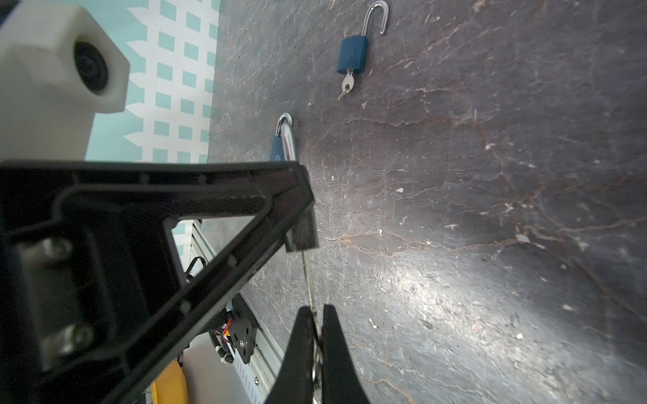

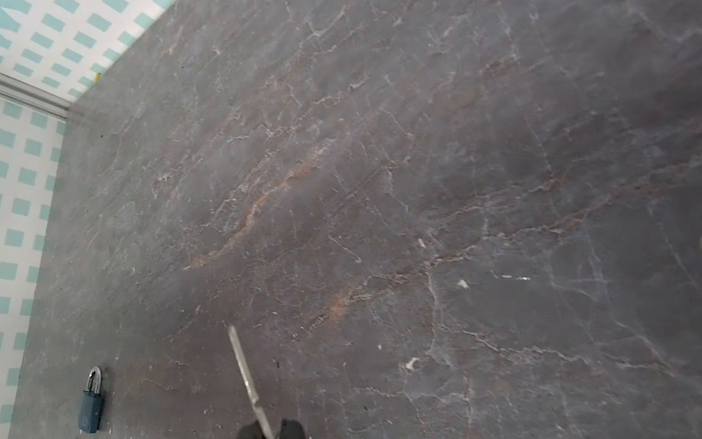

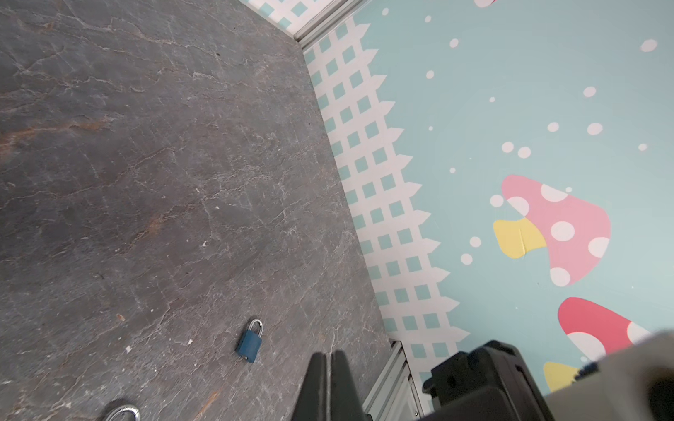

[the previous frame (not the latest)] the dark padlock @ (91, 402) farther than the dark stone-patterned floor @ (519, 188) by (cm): 18.8
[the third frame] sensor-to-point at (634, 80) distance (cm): 44.2
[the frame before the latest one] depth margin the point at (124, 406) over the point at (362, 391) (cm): 14.7
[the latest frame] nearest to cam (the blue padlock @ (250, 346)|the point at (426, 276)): blue padlock @ (250, 346)
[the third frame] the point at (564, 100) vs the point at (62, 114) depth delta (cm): 25.4
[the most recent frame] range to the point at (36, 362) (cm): 17.9
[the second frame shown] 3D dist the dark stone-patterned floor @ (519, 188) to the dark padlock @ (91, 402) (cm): 45.6
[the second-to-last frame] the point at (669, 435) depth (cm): 16.8
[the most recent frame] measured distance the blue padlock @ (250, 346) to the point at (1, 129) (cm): 27.5
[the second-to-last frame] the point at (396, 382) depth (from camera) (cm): 22.7
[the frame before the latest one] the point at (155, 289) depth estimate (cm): 39.0
